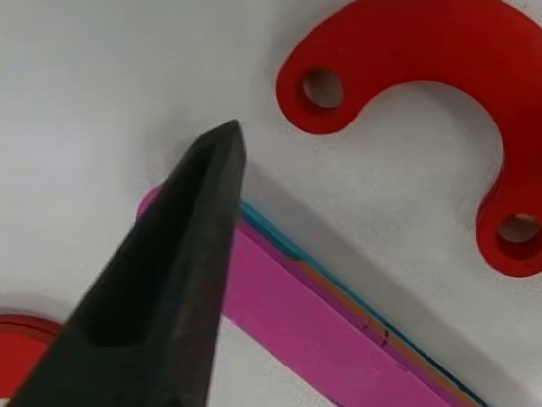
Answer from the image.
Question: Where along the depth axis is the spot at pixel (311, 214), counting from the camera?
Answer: 146 millimeters.

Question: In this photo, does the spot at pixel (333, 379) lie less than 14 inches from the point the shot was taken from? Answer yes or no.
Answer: Yes.

